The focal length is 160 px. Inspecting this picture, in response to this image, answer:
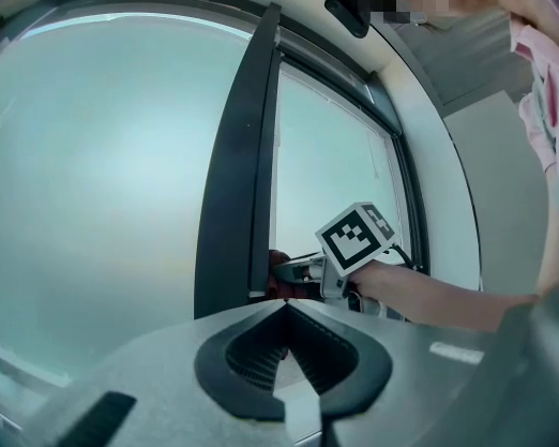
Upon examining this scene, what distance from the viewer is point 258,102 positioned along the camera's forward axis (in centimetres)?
29.0

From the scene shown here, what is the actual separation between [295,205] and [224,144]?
0.244 metres

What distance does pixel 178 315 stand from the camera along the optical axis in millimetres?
236

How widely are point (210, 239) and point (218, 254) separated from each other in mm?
24

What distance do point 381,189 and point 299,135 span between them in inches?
19.08

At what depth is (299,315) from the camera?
9.1 centimetres

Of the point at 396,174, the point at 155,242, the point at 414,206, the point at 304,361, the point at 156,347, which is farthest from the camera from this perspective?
the point at 396,174

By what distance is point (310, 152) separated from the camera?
0.493 metres

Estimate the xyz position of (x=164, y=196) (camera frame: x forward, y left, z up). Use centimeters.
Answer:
(25.9, 21.1, 4.9)

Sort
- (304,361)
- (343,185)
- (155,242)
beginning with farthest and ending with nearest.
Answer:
(343,185) > (155,242) > (304,361)

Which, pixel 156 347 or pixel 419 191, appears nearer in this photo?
pixel 156 347

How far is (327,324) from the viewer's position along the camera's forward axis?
0.073 meters

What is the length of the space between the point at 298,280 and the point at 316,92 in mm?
758

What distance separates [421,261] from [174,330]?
0.946 metres

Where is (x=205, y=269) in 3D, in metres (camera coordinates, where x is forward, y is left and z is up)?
(0.203, 0.100, -0.062)

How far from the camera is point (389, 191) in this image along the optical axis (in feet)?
2.394

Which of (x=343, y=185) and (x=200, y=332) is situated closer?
(x=200, y=332)

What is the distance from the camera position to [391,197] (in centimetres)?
72.9

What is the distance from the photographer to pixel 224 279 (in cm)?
21.3

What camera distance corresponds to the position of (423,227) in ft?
2.162

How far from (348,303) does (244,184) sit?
0.761 ft

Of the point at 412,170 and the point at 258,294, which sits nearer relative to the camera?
the point at 258,294

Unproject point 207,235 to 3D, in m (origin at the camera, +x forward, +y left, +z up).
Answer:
(0.212, 0.099, -0.016)
